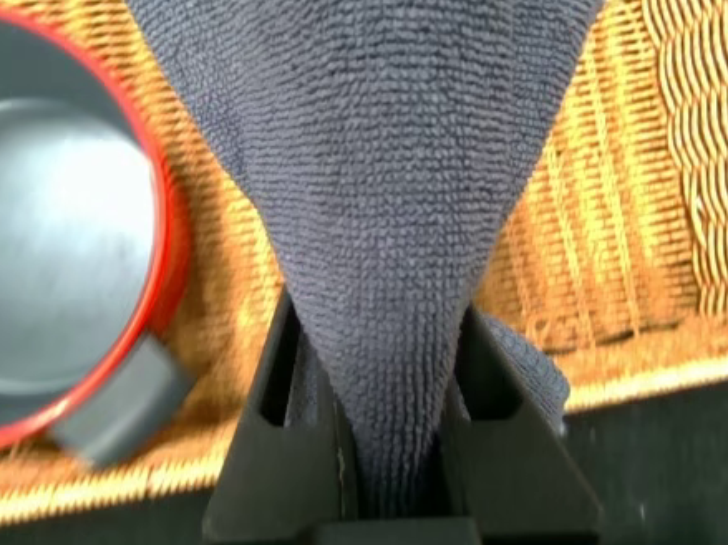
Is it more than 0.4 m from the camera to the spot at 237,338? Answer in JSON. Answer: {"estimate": false}
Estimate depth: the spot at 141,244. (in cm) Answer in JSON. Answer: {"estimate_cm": 23}
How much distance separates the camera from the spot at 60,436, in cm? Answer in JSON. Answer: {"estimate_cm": 16}
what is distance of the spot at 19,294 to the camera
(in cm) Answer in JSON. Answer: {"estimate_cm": 22}
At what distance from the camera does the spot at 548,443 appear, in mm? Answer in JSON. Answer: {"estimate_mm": 79}
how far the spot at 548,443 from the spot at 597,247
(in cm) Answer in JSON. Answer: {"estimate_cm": 22}
